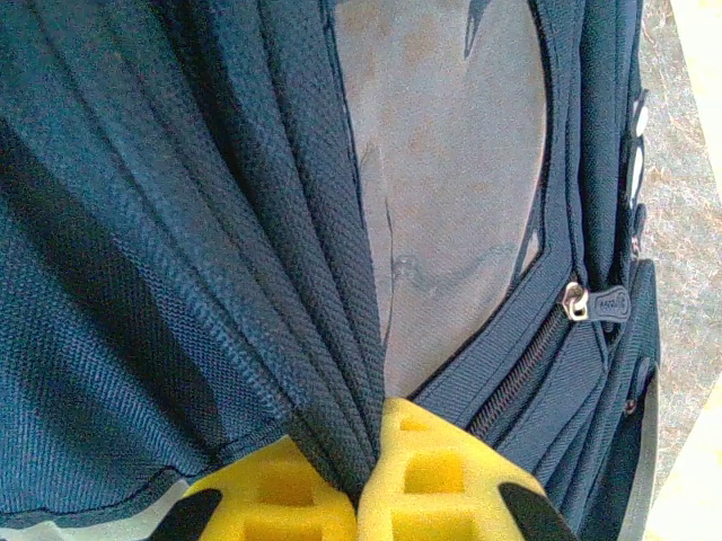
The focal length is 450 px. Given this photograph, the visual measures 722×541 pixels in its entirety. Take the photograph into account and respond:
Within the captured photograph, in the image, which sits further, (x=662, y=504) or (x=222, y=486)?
(x=662, y=504)

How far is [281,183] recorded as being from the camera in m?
0.08

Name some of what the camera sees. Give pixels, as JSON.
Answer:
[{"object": "metal zip slider", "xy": [578, 302]}, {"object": "grey panel", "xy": [451, 147]}]

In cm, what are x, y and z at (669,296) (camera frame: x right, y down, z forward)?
(32.1, 2.6, 45.0)

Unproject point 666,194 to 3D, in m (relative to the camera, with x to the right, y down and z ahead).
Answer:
(0.288, -0.072, 0.407)

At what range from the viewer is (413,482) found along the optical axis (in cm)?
6.9

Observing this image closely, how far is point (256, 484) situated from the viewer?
6.6 centimetres

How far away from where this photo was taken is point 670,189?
0.41 meters

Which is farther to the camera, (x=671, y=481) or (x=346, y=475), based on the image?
(x=671, y=481)

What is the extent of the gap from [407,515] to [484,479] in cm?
1.4

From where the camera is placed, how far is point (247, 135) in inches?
3.11

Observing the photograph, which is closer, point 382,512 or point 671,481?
point 382,512

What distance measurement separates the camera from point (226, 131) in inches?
3.12

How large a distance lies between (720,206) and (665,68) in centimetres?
20.2

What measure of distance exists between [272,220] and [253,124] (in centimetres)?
1.7

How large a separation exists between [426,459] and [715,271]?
586 mm

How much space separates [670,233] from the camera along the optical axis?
16.79 inches

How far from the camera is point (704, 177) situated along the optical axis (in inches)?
17.46
